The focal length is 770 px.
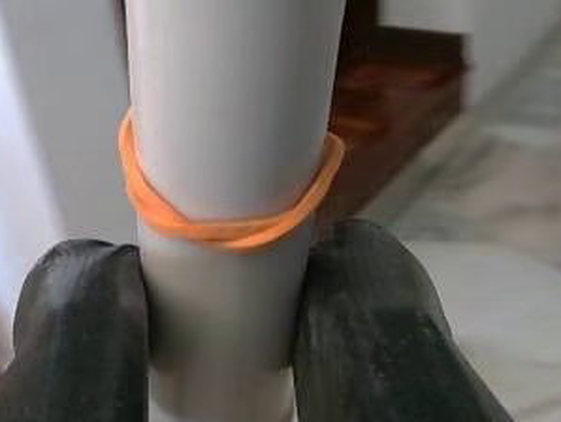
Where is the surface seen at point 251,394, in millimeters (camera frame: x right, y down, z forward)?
(-4, 23, 98)

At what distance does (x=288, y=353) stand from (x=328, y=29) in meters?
0.042

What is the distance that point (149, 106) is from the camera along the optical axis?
0.073 metres

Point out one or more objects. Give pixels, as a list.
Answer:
- orange rubber band [230,232]

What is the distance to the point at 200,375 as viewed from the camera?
9.3 centimetres

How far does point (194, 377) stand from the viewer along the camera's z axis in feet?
0.306

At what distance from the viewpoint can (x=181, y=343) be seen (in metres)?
0.090

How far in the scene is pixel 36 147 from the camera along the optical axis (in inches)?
30.79

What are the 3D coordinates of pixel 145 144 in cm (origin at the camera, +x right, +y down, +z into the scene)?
(-1.4, -0.7, 7.6)

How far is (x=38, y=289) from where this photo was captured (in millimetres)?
89

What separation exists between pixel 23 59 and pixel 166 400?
27.89 inches

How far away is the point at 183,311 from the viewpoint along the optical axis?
3.39 inches

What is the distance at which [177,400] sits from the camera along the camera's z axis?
97 millimetres

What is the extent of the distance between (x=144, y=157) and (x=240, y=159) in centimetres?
1.1

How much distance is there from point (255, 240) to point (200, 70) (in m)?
0.019
